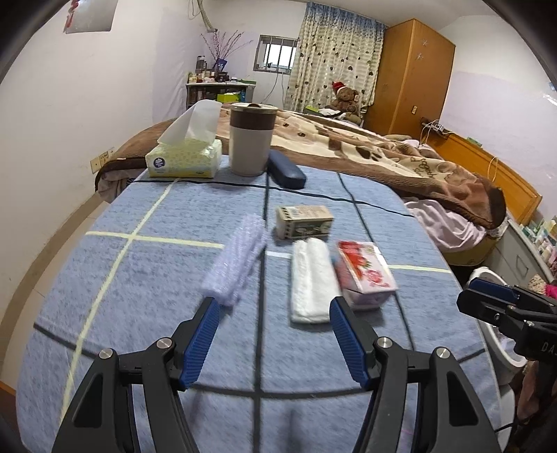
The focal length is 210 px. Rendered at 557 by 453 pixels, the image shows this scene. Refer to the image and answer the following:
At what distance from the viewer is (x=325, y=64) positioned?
1.82m

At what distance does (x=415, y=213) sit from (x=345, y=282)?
57.1cm

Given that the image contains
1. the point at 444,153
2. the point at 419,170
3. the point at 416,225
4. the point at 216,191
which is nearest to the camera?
the point at 216,191

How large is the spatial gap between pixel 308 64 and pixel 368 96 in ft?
2.69

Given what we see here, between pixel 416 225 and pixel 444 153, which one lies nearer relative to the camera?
pixel 416 225

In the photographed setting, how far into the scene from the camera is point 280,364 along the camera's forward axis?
155mm

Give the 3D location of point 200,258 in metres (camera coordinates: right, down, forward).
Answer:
(-0.082, 0.015, 0.223)

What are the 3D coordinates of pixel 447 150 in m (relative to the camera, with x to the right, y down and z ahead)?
(1.514, -0.833, 1.296)

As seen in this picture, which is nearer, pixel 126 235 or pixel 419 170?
pixel 126 235

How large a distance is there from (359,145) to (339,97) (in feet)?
5.72

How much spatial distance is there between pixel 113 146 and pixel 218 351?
1567 millimetres

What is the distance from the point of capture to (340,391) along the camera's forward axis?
0.14 metres

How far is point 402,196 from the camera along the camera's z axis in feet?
2.00

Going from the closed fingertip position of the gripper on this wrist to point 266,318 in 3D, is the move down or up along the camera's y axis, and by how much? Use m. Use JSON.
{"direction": "down", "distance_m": 0.032}

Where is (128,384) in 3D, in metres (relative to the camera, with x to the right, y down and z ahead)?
(-0.060, 0.057, 0.057)

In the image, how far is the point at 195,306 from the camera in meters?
0.18

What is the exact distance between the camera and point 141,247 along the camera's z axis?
8.54 inches

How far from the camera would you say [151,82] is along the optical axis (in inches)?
45.21

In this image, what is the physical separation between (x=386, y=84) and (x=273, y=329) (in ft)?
8.57

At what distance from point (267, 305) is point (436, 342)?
205mm

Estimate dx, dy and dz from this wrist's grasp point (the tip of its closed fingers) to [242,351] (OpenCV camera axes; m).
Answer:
(-0.027, 0.053, 0.028)

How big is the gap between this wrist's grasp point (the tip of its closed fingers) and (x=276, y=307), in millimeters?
70

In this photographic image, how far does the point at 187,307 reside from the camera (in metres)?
0.18

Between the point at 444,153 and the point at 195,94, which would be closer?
the point at 444,153

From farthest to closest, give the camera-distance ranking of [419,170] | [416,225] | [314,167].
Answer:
[419,170] → [314,167] → [416,225]

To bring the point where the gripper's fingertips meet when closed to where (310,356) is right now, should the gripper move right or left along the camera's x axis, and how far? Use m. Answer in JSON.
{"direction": "right", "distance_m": 0.029}

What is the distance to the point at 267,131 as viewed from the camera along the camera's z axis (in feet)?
1.14
